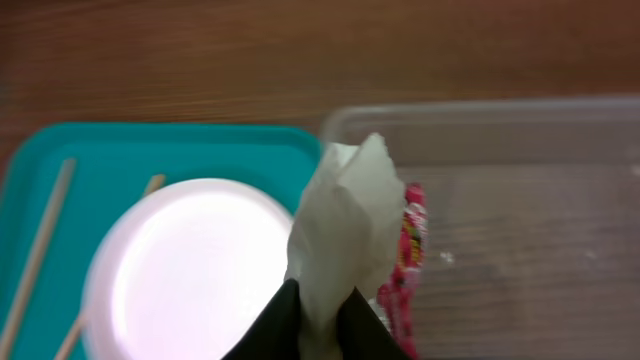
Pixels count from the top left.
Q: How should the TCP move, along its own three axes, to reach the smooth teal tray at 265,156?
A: 0.050 m left, 0.036 m down, 0.212 m forward.
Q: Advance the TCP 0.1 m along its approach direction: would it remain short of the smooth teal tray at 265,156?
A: Yes.
